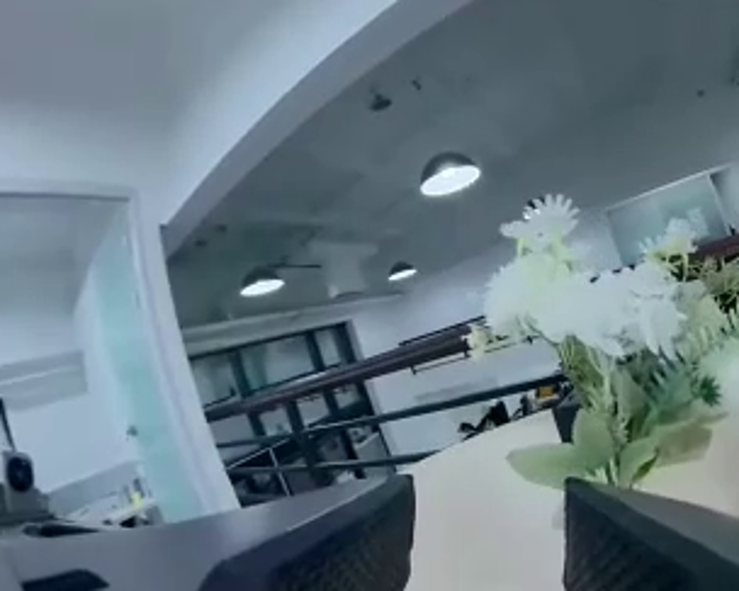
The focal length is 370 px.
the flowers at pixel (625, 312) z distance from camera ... 0.16m.
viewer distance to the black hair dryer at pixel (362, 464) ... Black hair dryer not visible.
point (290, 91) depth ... 1.46m.
